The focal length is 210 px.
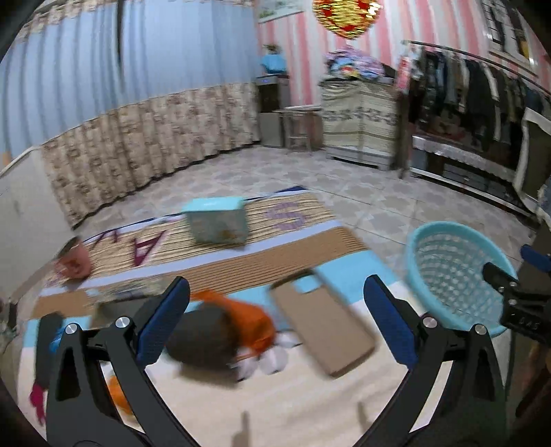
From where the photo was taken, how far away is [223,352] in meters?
0.157

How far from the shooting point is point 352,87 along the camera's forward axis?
1.634 metres

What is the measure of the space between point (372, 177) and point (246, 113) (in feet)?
6.382

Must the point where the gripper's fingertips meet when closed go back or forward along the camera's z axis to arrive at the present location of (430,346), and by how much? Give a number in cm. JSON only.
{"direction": "back", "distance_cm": 8.4}

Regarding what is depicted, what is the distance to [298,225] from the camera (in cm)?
39.9

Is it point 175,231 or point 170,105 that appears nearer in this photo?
point 175,231

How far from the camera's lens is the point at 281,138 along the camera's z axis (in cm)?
270.9

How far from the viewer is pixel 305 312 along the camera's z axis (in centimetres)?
24.1

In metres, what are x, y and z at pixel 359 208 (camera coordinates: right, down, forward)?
(0.551, -0.066, 1.331)

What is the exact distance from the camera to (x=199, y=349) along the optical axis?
157 mm

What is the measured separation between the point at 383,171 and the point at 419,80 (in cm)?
98.8

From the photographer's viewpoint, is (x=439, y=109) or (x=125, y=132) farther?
(x=125, y=132)

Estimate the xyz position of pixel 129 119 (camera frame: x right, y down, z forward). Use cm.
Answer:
(-149.6, -102.5, 162.9)

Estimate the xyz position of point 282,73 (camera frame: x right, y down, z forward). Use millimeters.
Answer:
(91, -1937, 2364)

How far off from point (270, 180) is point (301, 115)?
1.218 meters

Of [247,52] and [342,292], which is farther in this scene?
[247,52]

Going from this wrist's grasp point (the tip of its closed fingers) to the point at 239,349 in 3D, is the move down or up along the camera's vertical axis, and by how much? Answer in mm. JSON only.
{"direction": "down", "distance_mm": 108}

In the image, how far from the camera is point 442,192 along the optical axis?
1438 mm

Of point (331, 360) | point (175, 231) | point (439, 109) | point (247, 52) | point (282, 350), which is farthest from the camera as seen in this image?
point (247, 52)

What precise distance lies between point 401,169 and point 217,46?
263.9cm

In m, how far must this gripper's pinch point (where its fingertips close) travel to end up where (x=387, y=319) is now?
0.074

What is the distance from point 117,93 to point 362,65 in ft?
7.884

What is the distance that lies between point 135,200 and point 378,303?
7.466ft

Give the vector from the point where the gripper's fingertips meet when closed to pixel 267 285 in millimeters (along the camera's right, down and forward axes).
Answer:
(-10, 57, 156)

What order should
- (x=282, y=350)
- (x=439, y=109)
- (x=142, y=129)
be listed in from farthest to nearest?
(x=142, y=129)
(x=439, y=109)
(x=282, y=350)

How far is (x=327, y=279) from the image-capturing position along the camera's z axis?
281mm

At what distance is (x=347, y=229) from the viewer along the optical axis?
373 millimetres
